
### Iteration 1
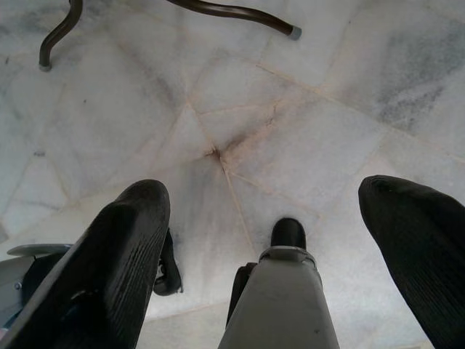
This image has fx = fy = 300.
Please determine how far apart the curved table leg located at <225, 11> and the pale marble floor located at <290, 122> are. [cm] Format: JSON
{"estimate_cm": 26.2}
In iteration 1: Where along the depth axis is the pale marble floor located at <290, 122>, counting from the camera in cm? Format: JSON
{"estimate_cm": 64.3}

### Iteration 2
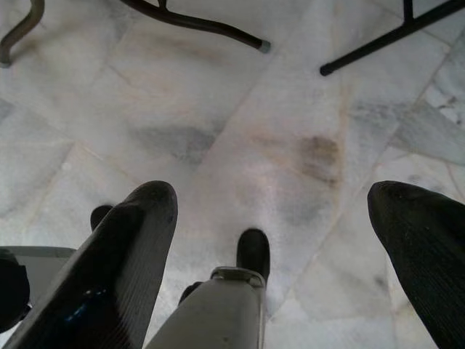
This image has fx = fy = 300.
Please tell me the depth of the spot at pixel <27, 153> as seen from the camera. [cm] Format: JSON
{"estimate_cm": 69.4}
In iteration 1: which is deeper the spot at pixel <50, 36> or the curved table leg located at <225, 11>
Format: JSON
{"estimate": "spot at pixel <50, 36>"}
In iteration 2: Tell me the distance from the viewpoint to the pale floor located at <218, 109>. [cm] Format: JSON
{"estimate_cm": 66.9}

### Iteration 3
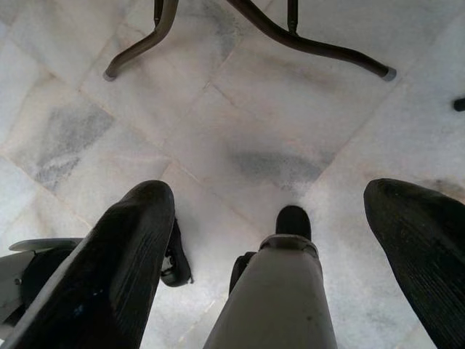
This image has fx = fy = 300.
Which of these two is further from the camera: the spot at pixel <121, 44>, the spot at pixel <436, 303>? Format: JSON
{"estimate": "spot at pixel <121, 44>"}
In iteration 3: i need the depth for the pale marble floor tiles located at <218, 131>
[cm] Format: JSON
{"estimate_cm": 66.1}
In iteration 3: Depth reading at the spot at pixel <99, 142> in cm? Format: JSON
{"estimate_cm": 71.4}
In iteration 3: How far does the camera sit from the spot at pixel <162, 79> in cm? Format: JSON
{"estimate_cm": 69.5}
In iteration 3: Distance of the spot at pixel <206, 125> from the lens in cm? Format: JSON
{"estimate_cm": 66.7}
